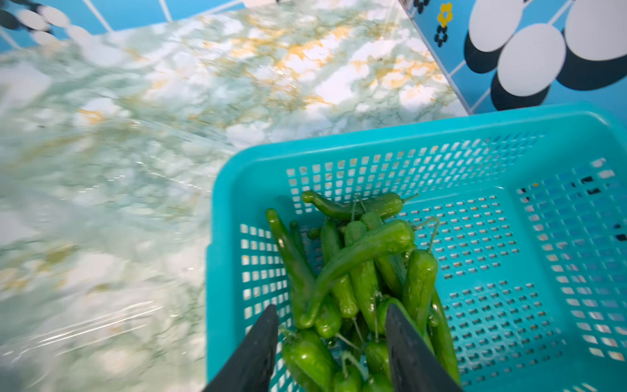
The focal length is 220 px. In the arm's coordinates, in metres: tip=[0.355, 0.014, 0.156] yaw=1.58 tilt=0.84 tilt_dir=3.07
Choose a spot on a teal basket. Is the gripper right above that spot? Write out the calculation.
Teal basket: at (373, 149)
Going straight down, the gripper lands at: (319, 306)
Offset right in the picture ≈ 0.041 m
Offset up in the picture ≈ 0.105 m
Picture right, in the arm's axes = (cos(yaw), sin(yaw)) = (cos(1.58), sin(1.58)) = (-0.009, 1.000)
Picture up, in the arm's axes = (-sin(yaw), cos(yaw)) = (-1.000, -0.009)
Move = offset right × picture right + offset up × picture up = 0.041 × (-0.009, 1.000) + 0.105 × (-1.000, -0.009) = (-0.105, 0.040) m
Target = tip + move = (0.355, 0.014) + (-0.105, 0.040) = (0.250, 0.054) m
Length of the move = √((-0.105)² + 0.040²) = 0.112 m
Lined up (within 0.02 m)? 0.112 ≥ 0.02, so no
